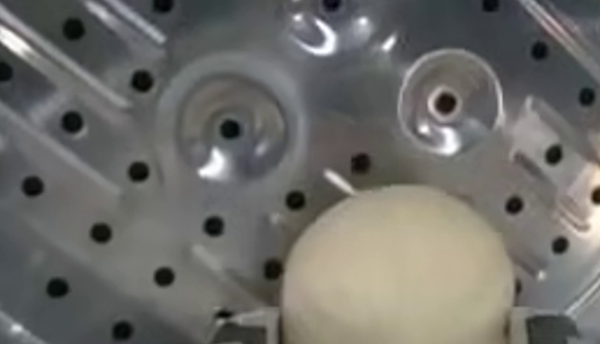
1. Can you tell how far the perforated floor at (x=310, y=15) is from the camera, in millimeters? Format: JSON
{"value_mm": 256}
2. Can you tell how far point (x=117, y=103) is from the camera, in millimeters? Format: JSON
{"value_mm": 254}
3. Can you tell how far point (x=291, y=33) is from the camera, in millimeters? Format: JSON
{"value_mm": 258}
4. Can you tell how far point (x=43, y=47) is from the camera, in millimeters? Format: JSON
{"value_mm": 252}
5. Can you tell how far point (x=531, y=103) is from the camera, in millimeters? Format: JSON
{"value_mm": 251}
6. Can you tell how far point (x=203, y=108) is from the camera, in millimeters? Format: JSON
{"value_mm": 256}
